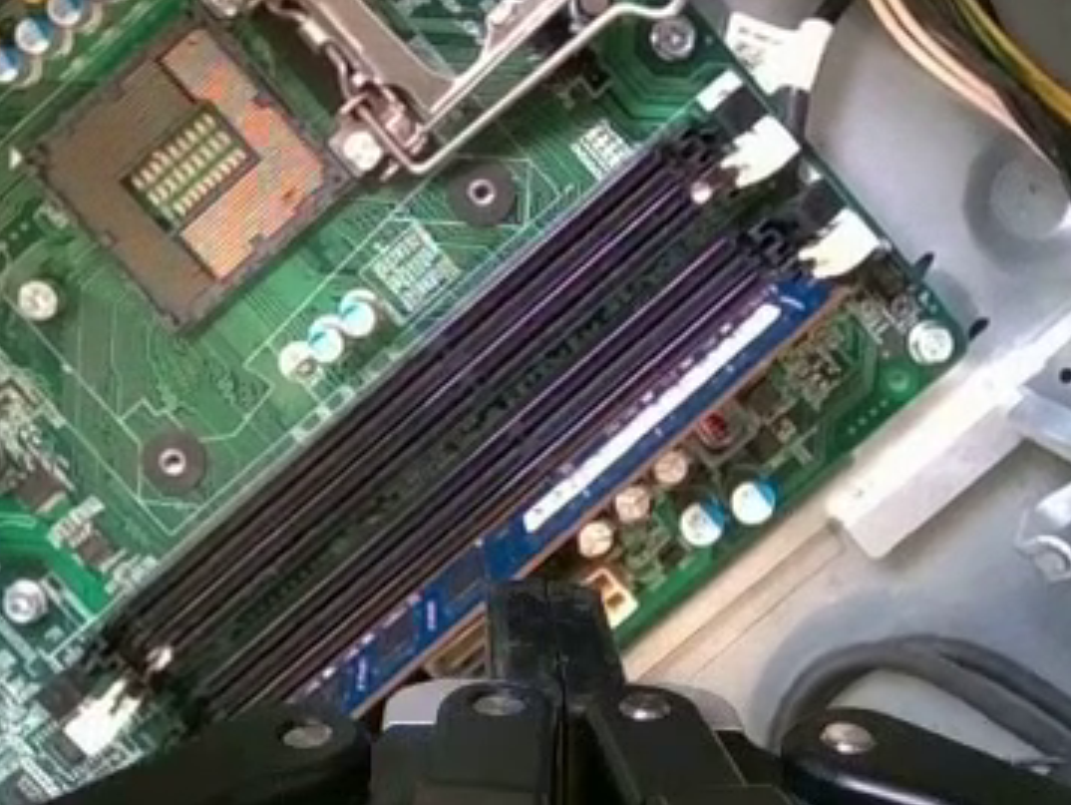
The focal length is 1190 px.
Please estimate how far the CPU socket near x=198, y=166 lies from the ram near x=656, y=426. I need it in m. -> approx 0.093 m
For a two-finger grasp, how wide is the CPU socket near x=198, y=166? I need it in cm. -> I'd say 4.0 cm.
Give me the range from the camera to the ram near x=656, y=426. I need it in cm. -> I'd say 18.6 cm.
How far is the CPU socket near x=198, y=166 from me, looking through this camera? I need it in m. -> 0.212 m from the camera.
